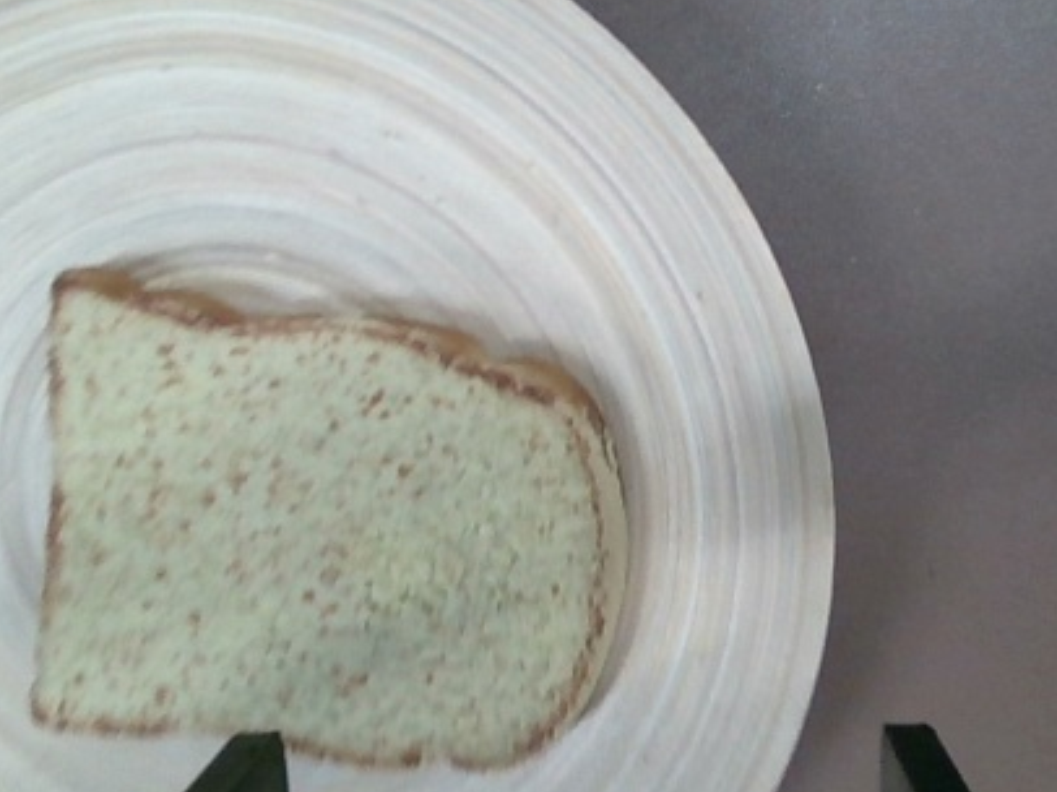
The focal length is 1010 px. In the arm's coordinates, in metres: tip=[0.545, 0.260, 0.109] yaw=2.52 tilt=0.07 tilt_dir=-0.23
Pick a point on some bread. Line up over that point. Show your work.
Bread: at (337, 532)
Spot straight below the gripper: (623, 586)
Offset right in the picture ≈ -0.071 m
Offset up in the picture ≈ 0.011 m
Picture right, in the arm's axes = (cos(yaw), sin(yaw)) = (cos(2.52), sin(2.52)) = (-0.813, 0.582)
Picture up, in the arm's axes = (-sin(yaw), cos(yaw)) = (-0.582, -0.813)
Move = offset right × picture right + offset up × picture up = -0.071 × (-0.813, 0.582) + 0.011 × (-0.582, -0.813) = (0.051, -0.050) m
Goal = tip + move = (0.545, 0.260) + (0.051, -0.050) = (0.596, 0.210) m
Length of the move = √(0.051² + (-0.050)²) = 0.071 m
Lined up before moving (within 0.02 m)? 0.071 ≥ 0.02, so no
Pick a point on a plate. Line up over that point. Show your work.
Plate: at (248, 82)
Spot straight below the gripper: (623, 586)
Offset right in the picture ≈ -0.087 m
Offset up in the picture ≈ 0.118 m
Picture right, in the arm's axes = (cos(yaw), sin(yaw)) = (cos(2.52), sin(2.52)) = (-0.813, 0.582)
Picture up, in the arm's axes = (-sin(yaw), cos(yaw)) = (-0.582, -0.813)
Move = offset right × picture right + offset up × picture up = -0.087 × (-0.813, 0.582) + 0.118 × (-0.582, -0.813) = (0.002, -0.147) m
Goal = tip + move = (0.545, 0.260) + (0.002, -0.147) = (0.547, 0.113) m
Length of the move = √(0.002² + (-0.147)²) = 0.147 m
Lined up before moving (within 0.02 m)? 0.147 ≥ 0.02, so no
